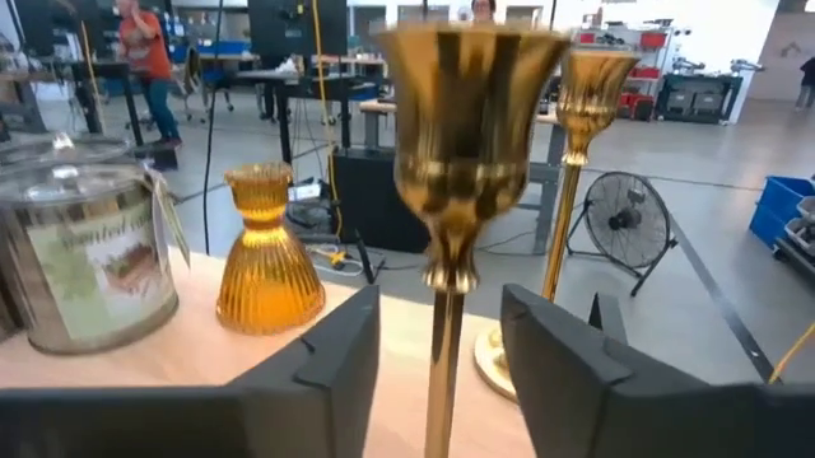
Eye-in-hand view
Prompt: Holding the silvery cylinder @ (94, 297) still, which way must the gripper be shifted, right or left as the camera sees it, to end up at the silvery cylinder @ (94, 297)?
[A] left
[B] right
Response: A

Prompt: If you stood opposite the camera facing the lens, which side is the silvery cylinder @ (94, 297) on, right or left?
[A] right
[B] left
Response: A

Prompt: Would shoving the amber bell-shaped candle stick holder @ (273, 294) leftward bring it closer to the middle of the picture?
[A] no
[B] yes
Response: A

